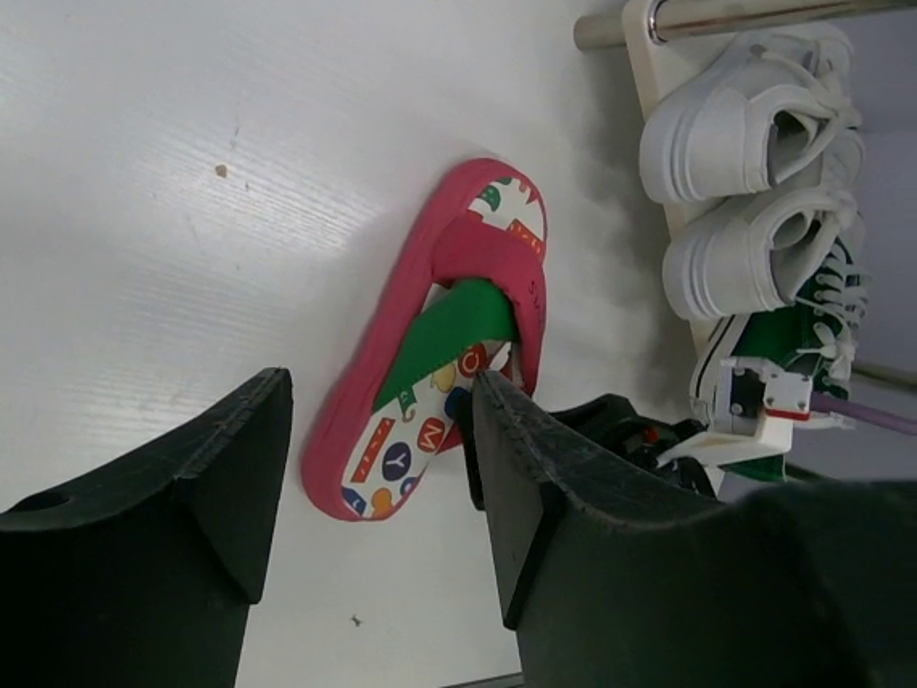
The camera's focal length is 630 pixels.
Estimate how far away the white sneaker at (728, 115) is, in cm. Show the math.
Real size ~ 13.8 cm
Edge pixels: (645, 127), (849, 99)
Size in pixels = sqrt((849 - 645)**2 + (127 - 99)**2) = 206 px
Depth = focal length * real size / size in pixels = 630 * 13.8 / 206 = 42.2 cm
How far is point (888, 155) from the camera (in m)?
0.769
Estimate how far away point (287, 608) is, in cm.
42.1
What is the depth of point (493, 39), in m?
0.419
